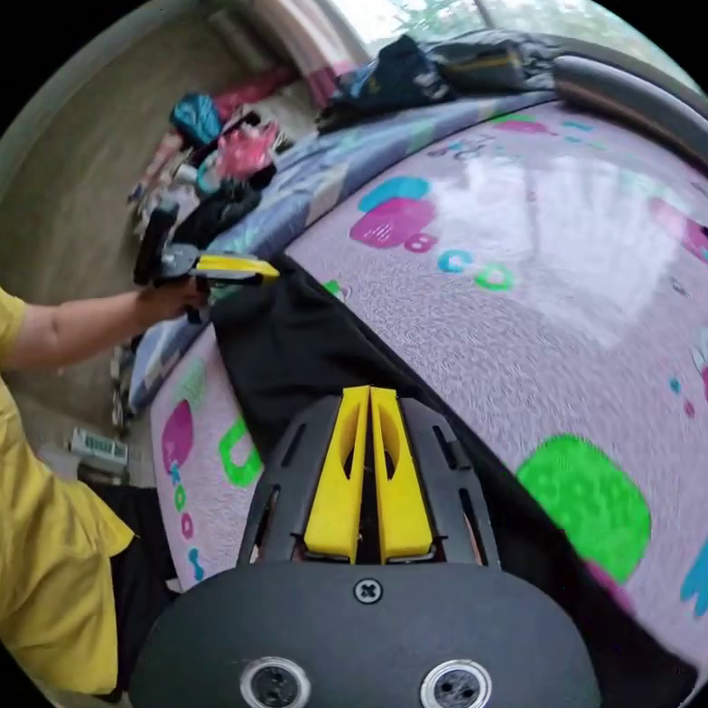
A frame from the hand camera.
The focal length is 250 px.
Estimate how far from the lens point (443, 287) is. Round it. 28 centimeters.
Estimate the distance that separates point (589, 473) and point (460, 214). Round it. 36 centimeters.
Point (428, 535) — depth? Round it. 5 centimeters.
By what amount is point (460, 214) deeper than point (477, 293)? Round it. 8 centimeters.
